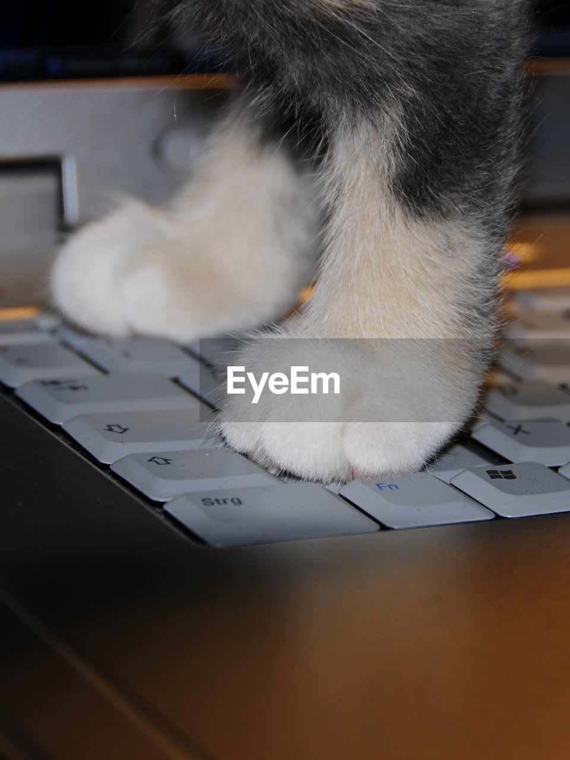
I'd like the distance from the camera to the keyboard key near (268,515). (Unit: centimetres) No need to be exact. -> around 16 cm
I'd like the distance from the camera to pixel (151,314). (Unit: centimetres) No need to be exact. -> around 22 cm
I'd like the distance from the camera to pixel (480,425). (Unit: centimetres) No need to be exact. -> around 19 cm
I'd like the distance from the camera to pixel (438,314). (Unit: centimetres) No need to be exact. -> around 19 cm
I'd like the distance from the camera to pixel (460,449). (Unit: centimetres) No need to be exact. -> around 18 cm
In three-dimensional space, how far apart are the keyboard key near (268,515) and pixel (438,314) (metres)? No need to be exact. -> around 0.05 m
